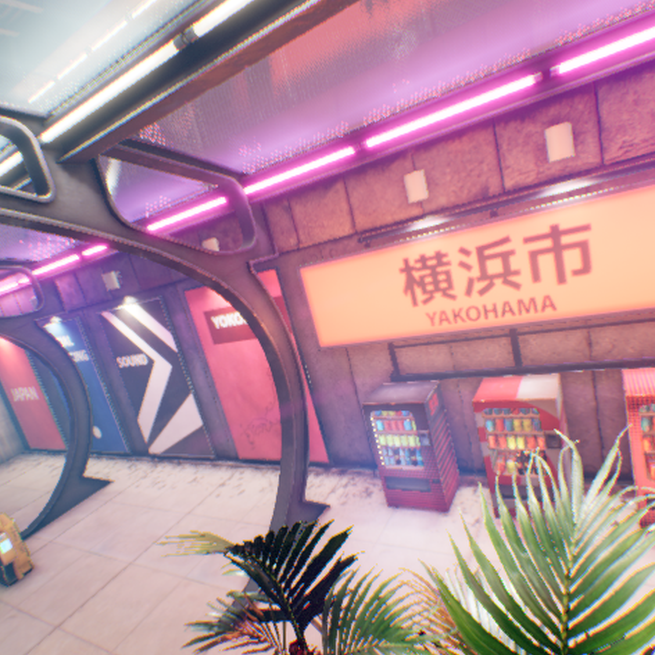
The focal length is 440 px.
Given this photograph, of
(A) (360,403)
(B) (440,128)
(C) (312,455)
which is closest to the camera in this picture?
(B) (440,128)

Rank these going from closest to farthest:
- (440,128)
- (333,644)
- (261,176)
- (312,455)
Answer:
(333,644), (440,128), (261,176), (312,455)

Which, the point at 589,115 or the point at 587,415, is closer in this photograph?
the point at 589,115

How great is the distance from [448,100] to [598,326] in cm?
376

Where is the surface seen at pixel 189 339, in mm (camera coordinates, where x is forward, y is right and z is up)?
(10708, -3391, -316)

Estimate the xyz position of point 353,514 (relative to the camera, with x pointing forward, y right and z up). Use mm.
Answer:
(7994, 455, -3441)

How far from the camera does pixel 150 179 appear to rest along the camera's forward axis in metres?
9.82

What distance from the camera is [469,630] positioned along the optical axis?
7.29ft

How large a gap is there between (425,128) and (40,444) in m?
17.1

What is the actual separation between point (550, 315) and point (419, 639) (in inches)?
208

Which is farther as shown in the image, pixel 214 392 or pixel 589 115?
pixel 214 392

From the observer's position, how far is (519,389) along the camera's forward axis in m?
6.64

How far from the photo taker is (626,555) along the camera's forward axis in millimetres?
1961

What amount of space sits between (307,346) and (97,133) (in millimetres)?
5470

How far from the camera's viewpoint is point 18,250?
42.9 feet

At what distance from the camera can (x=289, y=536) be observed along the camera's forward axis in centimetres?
269

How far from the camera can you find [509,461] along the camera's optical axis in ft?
22.2

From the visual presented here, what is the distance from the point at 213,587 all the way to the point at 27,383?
474 inches

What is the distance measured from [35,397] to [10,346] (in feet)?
6.36

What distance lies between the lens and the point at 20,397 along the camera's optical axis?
15.6 meters

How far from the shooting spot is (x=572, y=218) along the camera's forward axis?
6.13 m

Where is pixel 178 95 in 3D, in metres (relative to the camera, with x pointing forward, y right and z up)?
(3.94, -1.31, 2.02)
